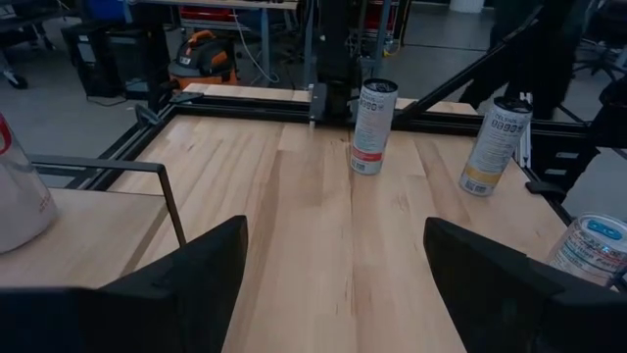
1. right shift needed to reach the Diet Coke can at pixel 26,204? (yes/no)
no
2. lateral offset of the silver can at pixel 589,254 from the gripper fingers?
Estimate: 23.9 centimetres to the right.
3. 20 centimetres forward along the gripper axis — would that still leave it short of the Diet Coke can at pixel 26,204? (yes/no)
no
4. Estimate depth: the silver can at pixel 589,254.
The depth is 28.7 centimetres.
5. In the gripper's camera frame: up or down to point at the silver can at pixel 589,254?
Down.
